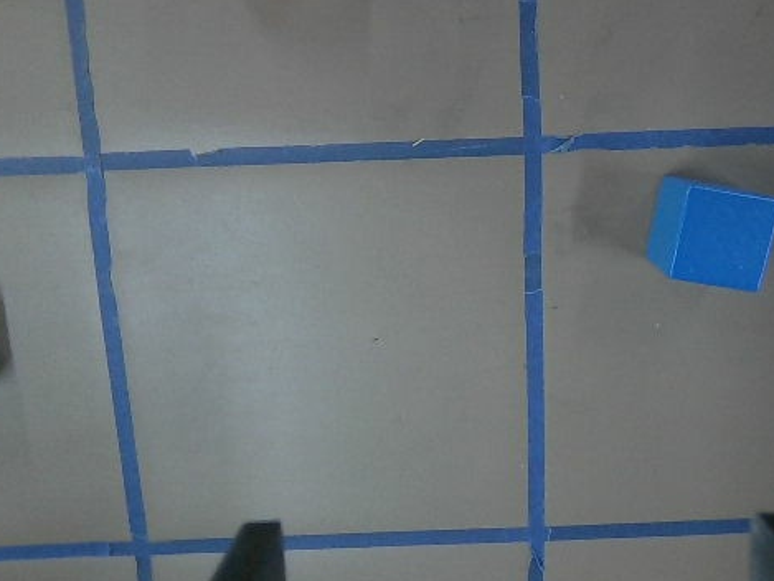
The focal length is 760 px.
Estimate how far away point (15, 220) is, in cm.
43.2
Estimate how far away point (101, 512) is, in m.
0.47
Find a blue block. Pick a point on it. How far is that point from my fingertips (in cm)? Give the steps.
Where the fingertips would meet: pixel (513, 539), depth ≈ 16.0 cm
Blue block: pixel (710, 231), depth ≈ 38.6 cm
Forward = object depth − fingertip depth = 38.6 − 16.0 = 22.6 cm
Right of the fingertips ≈ 11.5 cm
Down from the fingertips ≈ -7.0 cm
Distance = √(forward² + right² + down²) = √(22.6² + 11.5² + (-7.0)²) = 26.3 cm
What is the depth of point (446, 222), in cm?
43.5
